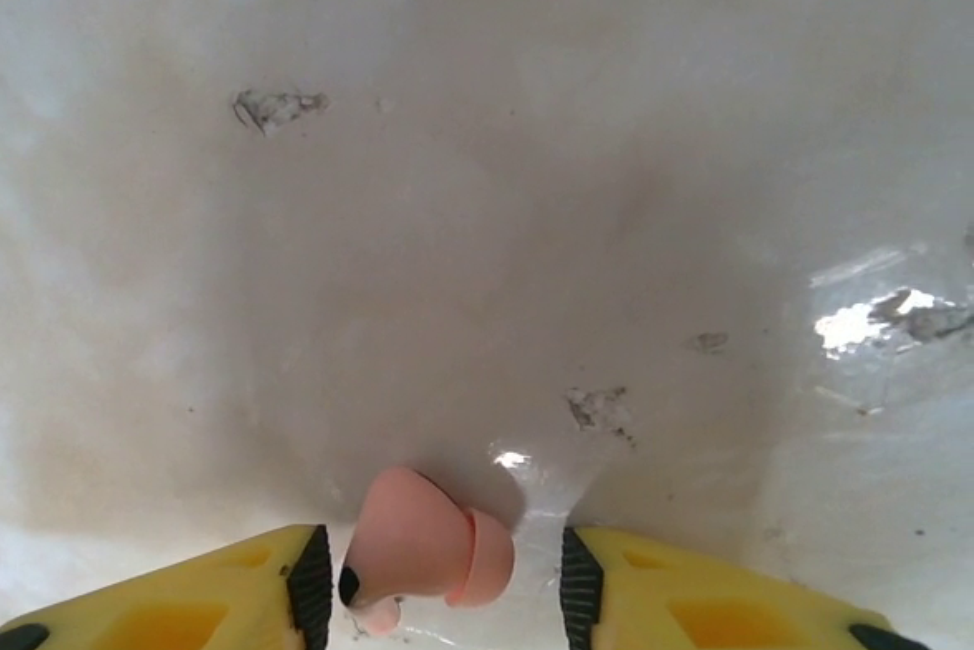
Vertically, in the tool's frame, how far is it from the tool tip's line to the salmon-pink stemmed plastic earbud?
0.3 inches up.
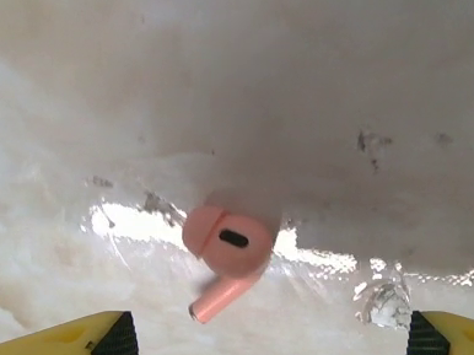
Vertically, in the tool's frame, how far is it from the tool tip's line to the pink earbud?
0.2 inches up.
